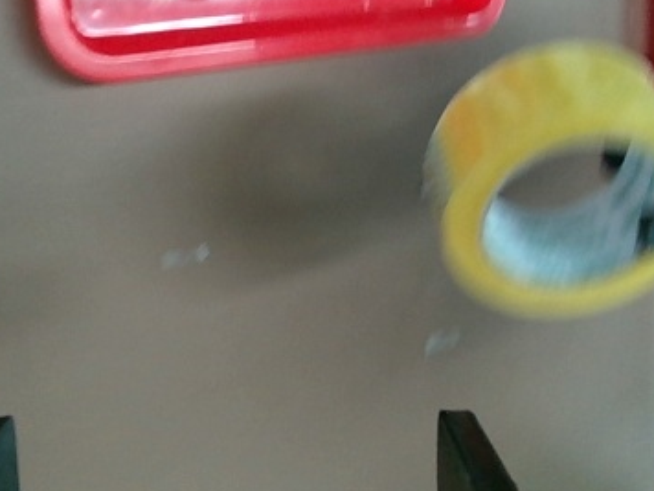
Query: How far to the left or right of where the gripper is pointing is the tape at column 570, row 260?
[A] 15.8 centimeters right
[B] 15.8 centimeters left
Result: A
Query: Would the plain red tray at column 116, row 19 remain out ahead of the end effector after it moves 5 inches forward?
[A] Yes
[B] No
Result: A
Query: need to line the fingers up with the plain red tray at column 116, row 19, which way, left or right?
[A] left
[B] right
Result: A
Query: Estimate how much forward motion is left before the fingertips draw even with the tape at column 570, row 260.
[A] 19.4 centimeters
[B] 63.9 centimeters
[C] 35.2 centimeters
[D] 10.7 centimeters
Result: A
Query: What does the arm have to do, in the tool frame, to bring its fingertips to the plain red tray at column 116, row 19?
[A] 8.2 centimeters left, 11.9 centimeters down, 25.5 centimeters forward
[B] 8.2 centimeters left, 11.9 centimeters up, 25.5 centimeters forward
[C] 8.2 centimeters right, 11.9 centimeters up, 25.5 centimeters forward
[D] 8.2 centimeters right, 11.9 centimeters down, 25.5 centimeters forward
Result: B
